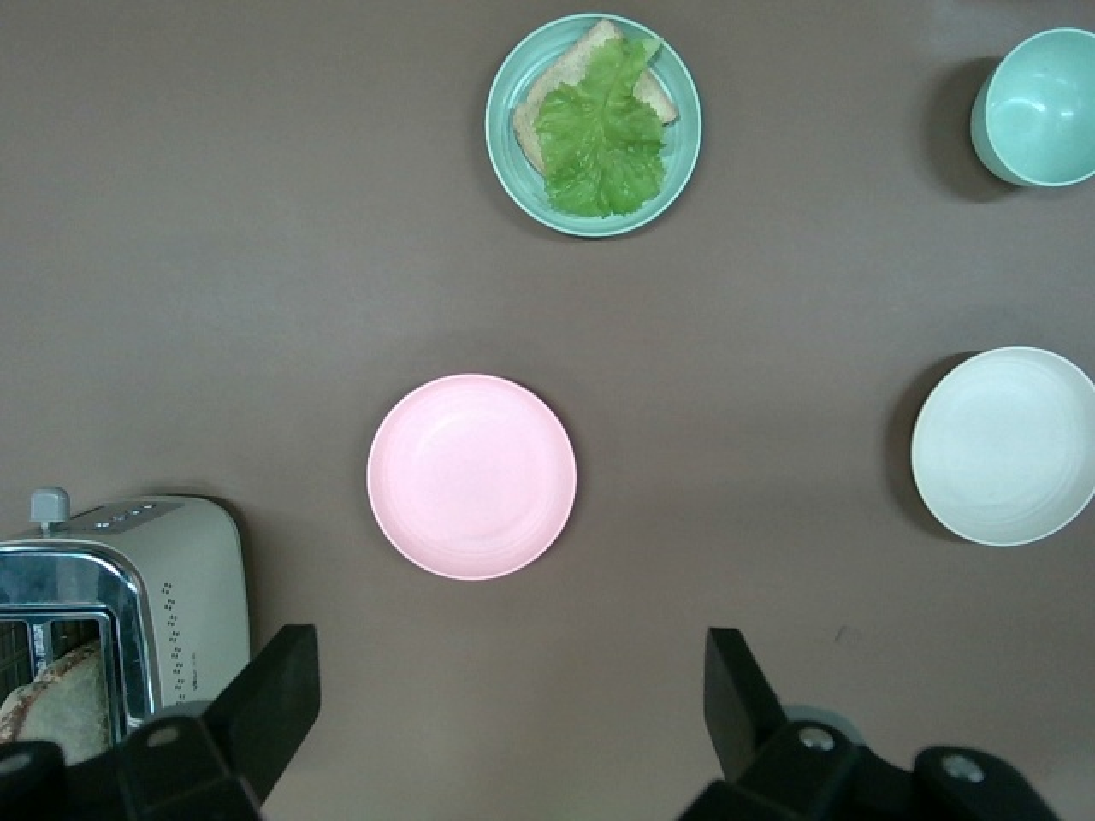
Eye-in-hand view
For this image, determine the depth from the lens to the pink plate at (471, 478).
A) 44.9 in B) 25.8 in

B) 25.8 in

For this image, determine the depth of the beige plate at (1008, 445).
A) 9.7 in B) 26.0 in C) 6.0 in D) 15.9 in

B) 26.0 in

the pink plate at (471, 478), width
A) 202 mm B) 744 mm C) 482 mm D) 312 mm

A) 202 mm

